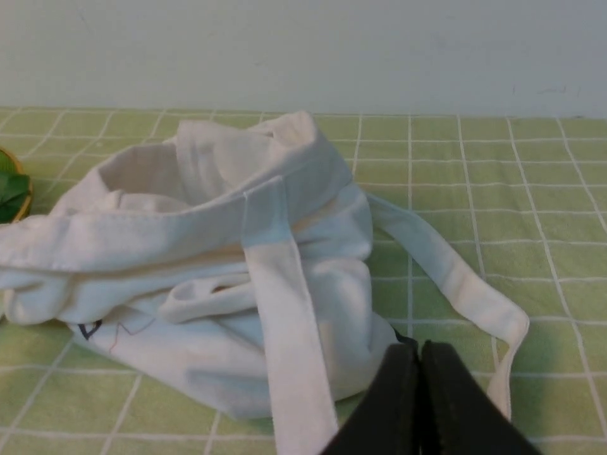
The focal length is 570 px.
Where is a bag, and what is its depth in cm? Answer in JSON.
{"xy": [191, 258], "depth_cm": 26.8}
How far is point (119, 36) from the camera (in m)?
0.521
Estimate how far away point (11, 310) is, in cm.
27.0
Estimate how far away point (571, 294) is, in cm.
37.1
